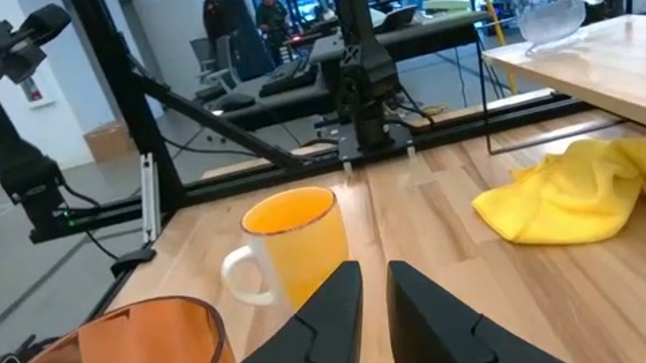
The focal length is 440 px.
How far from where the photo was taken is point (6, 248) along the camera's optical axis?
3259 millimetres

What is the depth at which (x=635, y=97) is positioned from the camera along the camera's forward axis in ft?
0.977

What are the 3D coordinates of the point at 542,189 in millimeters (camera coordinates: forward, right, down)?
(487, 249, 9)

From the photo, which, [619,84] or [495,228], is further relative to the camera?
[495,228]

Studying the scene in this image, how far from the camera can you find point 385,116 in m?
0.752

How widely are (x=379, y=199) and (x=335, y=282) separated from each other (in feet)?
1.685

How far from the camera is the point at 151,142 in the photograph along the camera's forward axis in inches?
28.84

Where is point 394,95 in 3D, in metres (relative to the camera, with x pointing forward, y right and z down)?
(0.726, 0.118, -0.141)

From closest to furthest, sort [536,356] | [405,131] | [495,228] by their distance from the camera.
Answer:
[536,356]
[495,228]
[405,131]

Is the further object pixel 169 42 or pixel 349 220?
pixel 169 42

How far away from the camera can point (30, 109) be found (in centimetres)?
459.0

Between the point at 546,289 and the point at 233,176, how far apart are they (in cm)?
57.2

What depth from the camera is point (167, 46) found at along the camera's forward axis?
16.419ft

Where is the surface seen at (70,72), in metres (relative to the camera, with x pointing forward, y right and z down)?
(4.643, -2.594, -1.121)

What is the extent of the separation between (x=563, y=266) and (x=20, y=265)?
338.8 cm

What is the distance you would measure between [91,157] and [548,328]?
5194 millimetres

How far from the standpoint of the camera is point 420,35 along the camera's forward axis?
3.588 feet

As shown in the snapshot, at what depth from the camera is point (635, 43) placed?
434 millimetres

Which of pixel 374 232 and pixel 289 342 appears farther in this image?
pixel 374 232

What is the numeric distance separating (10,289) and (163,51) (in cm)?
319.0

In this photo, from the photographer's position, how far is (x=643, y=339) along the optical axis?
0.940 feet

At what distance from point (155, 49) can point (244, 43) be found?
1.160m

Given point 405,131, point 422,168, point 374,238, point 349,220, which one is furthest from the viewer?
point 405,131
